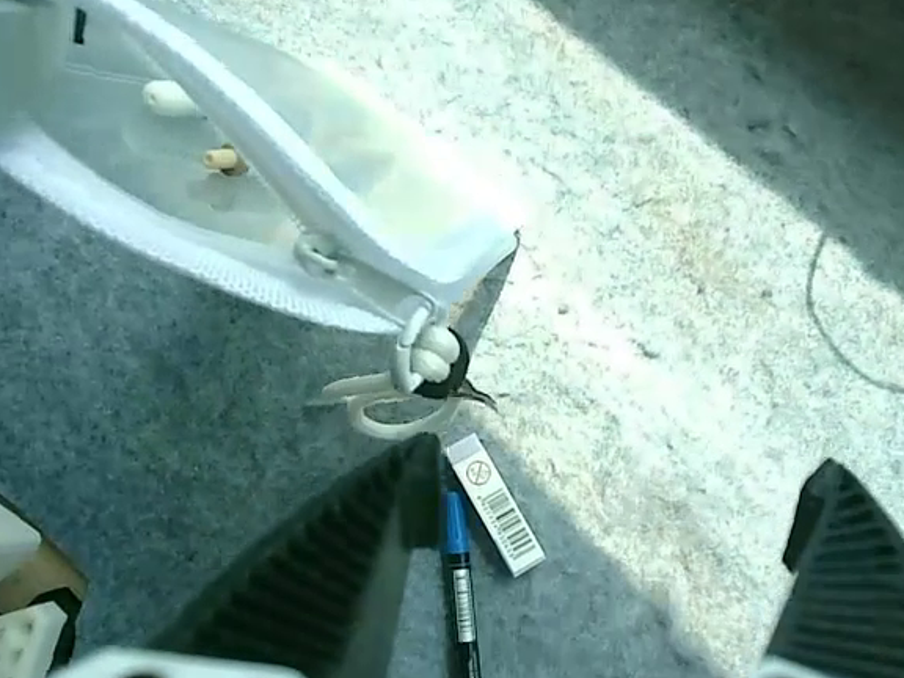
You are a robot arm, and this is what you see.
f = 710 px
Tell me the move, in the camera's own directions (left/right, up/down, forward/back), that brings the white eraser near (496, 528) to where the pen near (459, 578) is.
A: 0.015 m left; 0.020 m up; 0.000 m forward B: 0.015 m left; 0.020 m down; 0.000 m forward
B

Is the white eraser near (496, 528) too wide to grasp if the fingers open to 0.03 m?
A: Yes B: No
B

